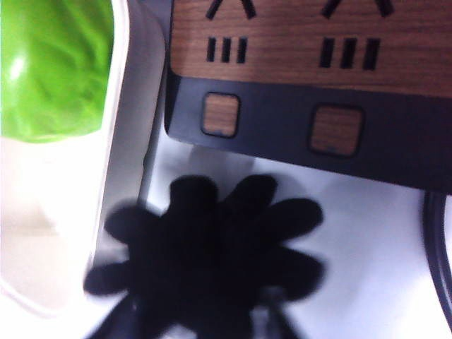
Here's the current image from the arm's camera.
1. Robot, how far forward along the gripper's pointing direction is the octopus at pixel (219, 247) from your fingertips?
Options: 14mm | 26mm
26mm
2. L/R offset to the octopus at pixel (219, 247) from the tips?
4mm right
